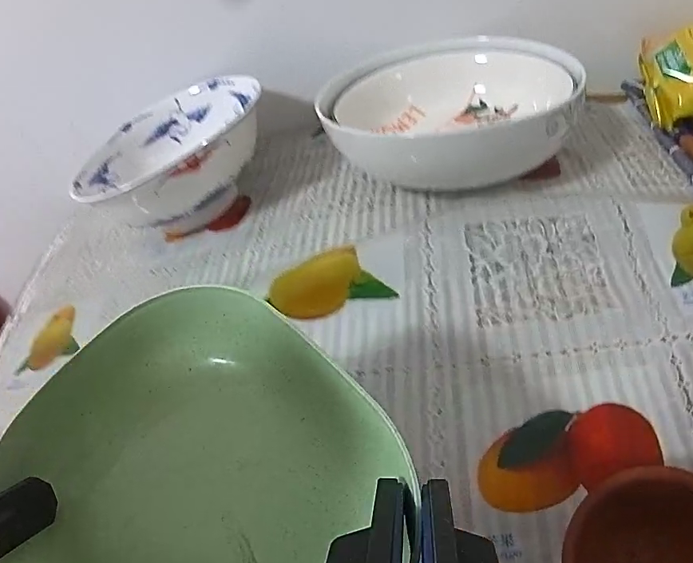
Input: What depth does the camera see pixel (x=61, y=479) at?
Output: approx. 15.9 cm
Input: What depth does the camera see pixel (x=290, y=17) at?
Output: approx. 41.2 cm
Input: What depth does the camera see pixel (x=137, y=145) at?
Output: approx. 44.8 cm
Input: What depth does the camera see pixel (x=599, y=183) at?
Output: approx. 31.4 cm
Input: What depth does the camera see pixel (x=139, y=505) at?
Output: approx. 15.5 cm
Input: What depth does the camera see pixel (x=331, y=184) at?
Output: approx. 39.2 cm
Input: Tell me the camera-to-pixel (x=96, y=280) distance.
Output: approx. 40.4 cm
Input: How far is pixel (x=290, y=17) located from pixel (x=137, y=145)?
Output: approx. 18.8 cm
